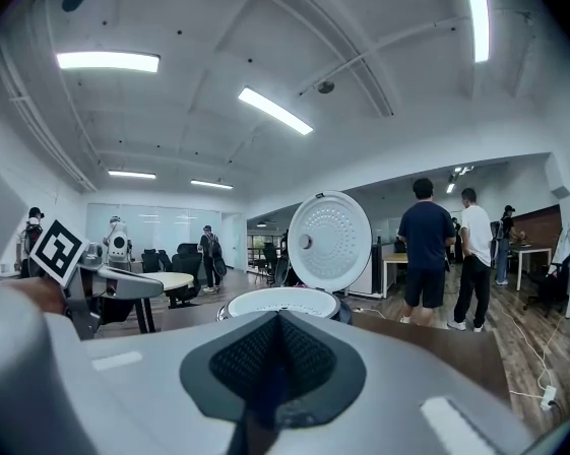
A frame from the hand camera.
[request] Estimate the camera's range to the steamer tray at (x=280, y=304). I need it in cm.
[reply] 36.7 cm.
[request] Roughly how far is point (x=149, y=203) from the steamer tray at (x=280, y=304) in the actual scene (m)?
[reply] 5.586 m.
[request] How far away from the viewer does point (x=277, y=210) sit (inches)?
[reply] 177.5 in.
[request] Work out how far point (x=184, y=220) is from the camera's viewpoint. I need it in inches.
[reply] 178.2 in.
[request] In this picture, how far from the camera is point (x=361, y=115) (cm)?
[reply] 251.1 cm.
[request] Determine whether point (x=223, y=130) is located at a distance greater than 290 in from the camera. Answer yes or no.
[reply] No.
